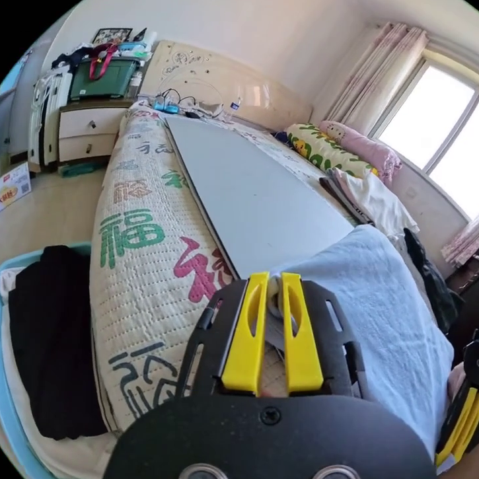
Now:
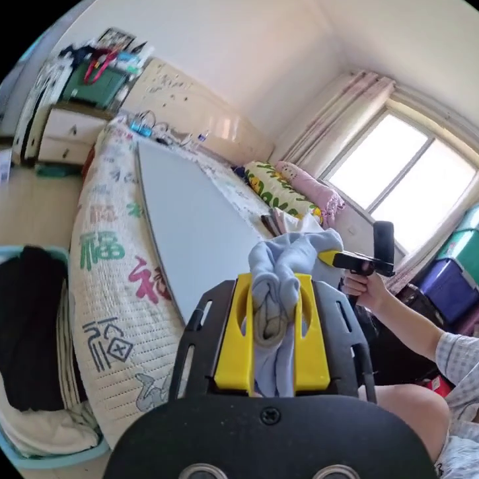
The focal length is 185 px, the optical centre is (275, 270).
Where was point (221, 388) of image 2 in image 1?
on the gripper
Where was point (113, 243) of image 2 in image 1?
[147, 223]
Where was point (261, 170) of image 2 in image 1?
[306, 132]
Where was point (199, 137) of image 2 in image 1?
[232, 105]
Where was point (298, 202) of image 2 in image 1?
[352, 163]
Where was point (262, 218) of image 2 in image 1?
[321, 181]
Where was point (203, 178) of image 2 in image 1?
[246, 144]
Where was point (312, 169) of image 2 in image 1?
[360, 127]
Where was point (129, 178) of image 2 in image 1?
[161, 149]
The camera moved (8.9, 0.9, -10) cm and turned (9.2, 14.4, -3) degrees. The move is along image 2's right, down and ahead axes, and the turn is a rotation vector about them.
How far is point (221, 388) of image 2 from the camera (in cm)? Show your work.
Same point in image 1: it moves with the camera, so can't triangulate
Depth ≈ 6.0 cm
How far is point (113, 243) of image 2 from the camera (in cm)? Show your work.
Same point in image 1: (147, 223)
Lens distortion: too large to triangulate
Depth ≈ 26.8 cm
